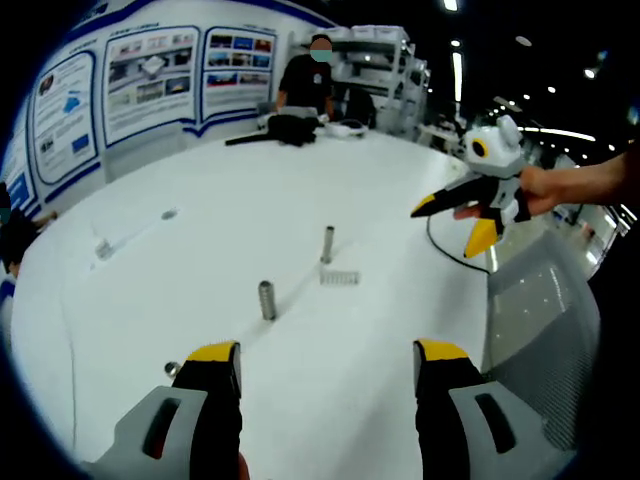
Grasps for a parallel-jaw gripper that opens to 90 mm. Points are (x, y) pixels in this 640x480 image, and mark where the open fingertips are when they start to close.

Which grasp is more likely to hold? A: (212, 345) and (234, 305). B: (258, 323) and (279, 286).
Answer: B

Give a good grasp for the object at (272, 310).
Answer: [[250, 298], [287, 307]]

